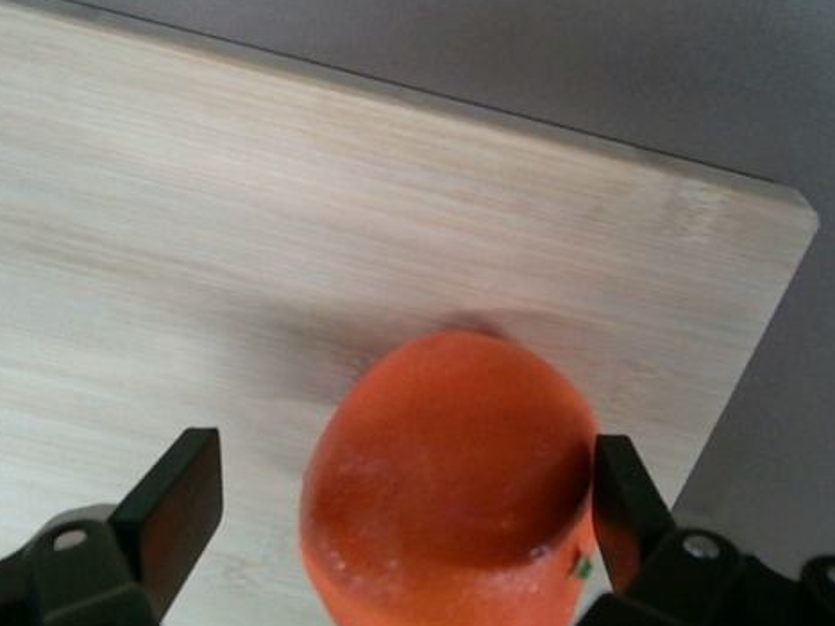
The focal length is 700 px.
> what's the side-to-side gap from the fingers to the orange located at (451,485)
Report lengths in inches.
right: 0.4 inches
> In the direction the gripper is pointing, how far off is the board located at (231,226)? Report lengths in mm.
20 millimetres
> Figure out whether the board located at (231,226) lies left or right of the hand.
left
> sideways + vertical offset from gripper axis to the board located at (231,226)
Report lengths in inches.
left: 1.8 inches, then up: 2.3 inches
